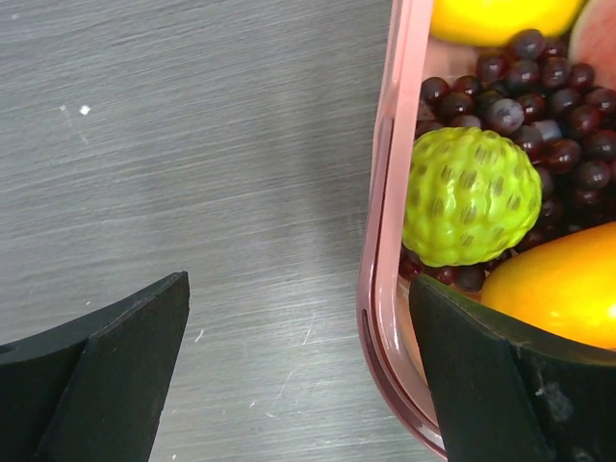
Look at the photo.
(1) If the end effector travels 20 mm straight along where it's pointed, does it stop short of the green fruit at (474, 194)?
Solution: yep
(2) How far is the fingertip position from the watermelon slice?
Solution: about 227 mm
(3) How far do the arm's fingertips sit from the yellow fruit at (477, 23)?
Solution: about 196 mm
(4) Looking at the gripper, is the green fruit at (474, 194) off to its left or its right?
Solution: right
